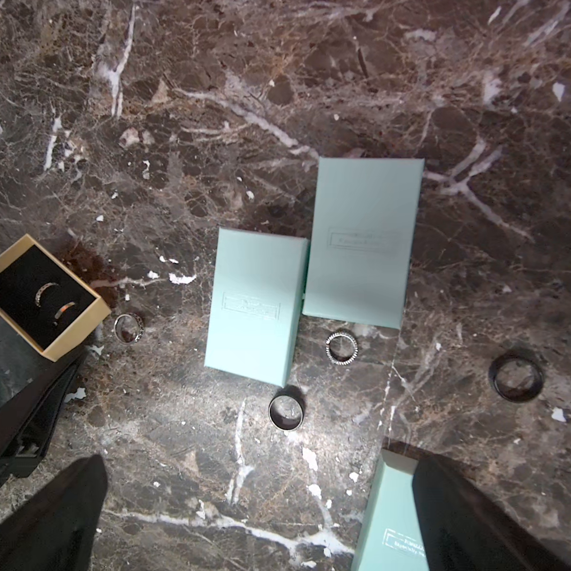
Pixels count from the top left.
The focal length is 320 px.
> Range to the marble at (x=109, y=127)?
It's about 23.6 cm away.
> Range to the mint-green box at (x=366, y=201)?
It's about 16.5 cm away.
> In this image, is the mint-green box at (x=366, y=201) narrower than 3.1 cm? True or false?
false
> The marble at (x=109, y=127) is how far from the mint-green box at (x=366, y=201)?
Around 19.2 cm, point to point.
